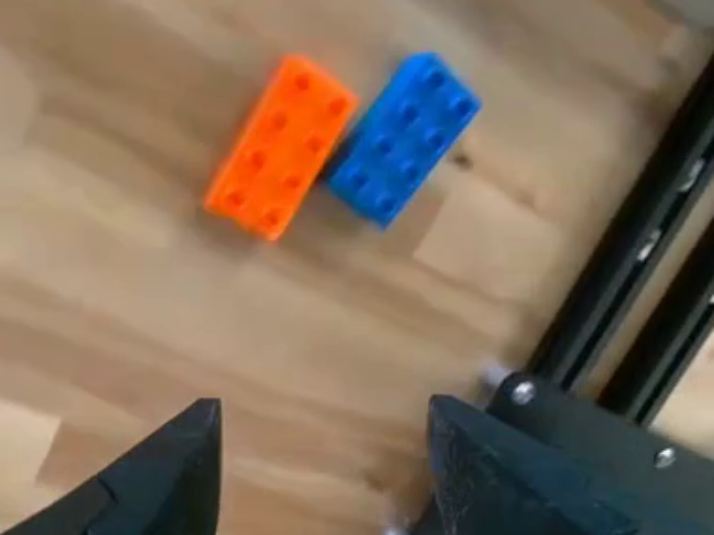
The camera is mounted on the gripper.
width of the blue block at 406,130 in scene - 0.035 m
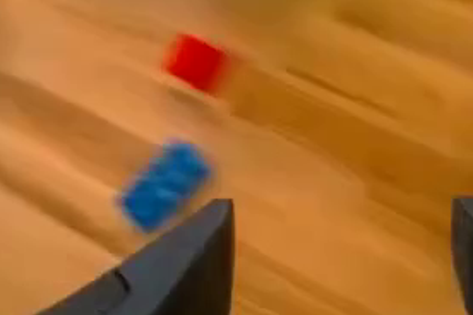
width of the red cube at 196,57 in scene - 0.039 m
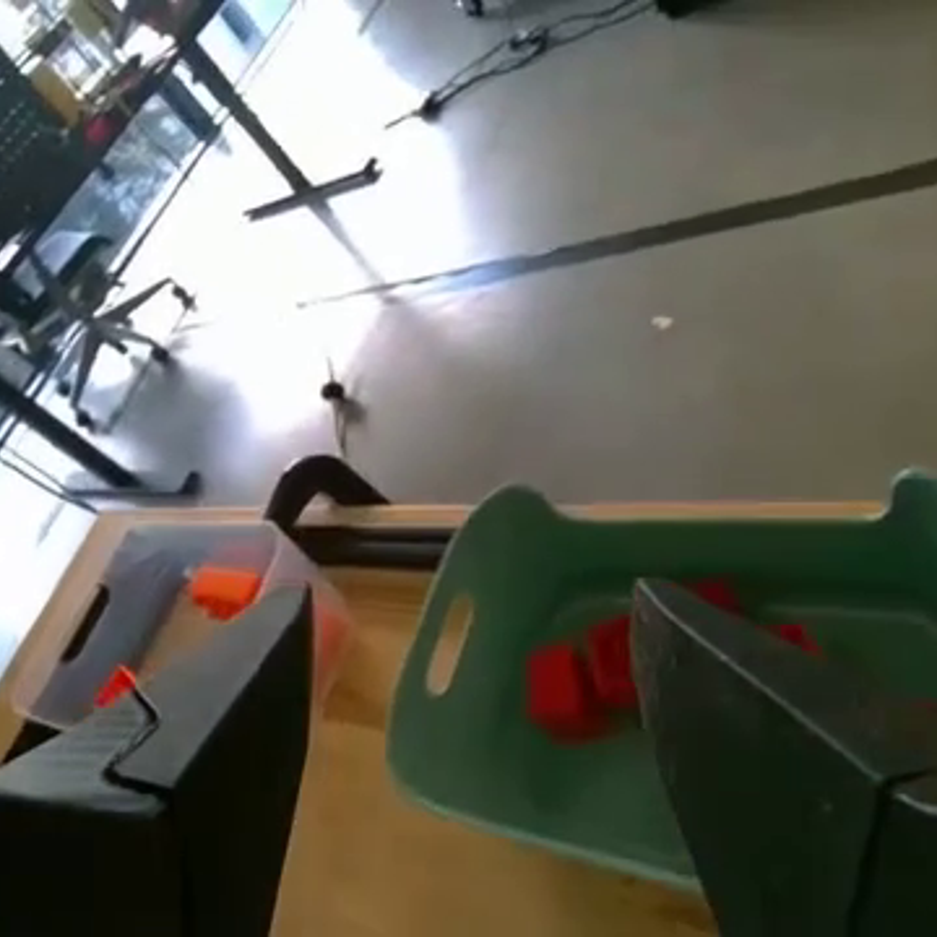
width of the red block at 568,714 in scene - 0.028 m
